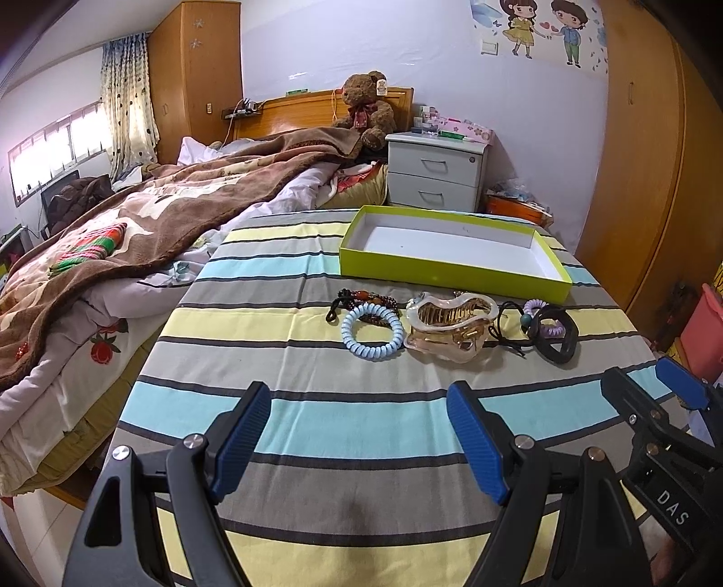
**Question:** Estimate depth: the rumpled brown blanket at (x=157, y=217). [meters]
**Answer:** 0.670

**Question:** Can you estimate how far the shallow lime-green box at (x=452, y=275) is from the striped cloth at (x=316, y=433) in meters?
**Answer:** 0.205

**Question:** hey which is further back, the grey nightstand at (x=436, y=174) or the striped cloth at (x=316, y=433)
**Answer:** grey nightstand

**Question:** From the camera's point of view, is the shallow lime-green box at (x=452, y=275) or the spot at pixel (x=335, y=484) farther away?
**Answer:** shallow lime-green box at (x=452, y=275)

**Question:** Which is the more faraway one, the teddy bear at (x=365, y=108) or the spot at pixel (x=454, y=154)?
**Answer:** teddy bear at (x=365, y=108)

